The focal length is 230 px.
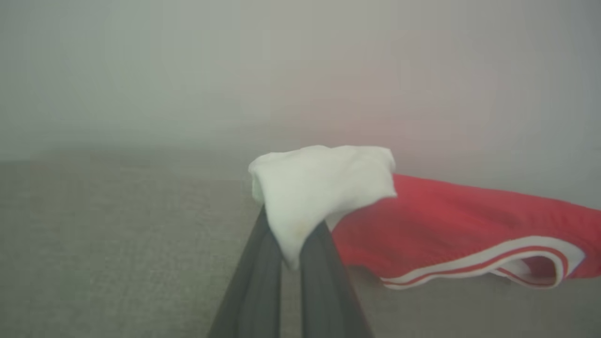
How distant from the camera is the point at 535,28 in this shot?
24.1cm

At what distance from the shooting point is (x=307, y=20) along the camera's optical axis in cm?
25.5

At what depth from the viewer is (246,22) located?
0.852 feet

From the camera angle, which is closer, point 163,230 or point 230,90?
point 163,230

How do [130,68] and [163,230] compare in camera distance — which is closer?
[163,230]

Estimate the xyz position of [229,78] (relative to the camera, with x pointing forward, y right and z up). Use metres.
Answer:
(0.307, -0.093, 0.113)

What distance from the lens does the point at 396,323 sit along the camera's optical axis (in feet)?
0.563

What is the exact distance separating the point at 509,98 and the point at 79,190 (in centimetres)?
50.7

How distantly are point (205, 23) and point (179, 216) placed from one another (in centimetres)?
21.9

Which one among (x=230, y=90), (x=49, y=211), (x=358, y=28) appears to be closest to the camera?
(x=49, y=211)

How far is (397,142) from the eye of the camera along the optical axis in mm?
362

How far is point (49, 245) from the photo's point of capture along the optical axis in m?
0.160

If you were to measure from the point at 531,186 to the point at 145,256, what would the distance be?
1.993 feet

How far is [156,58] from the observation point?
0.965 feet

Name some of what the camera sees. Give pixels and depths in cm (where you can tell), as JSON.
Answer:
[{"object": "grey fabric-covered counter", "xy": [118, 257], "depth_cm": 16.5}, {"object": "garment", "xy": [446, 220]}]

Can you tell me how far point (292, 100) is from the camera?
0.325 meters

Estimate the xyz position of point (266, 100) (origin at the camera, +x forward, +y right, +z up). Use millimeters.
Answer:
(326, -45, 88)

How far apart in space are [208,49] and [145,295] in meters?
0.266
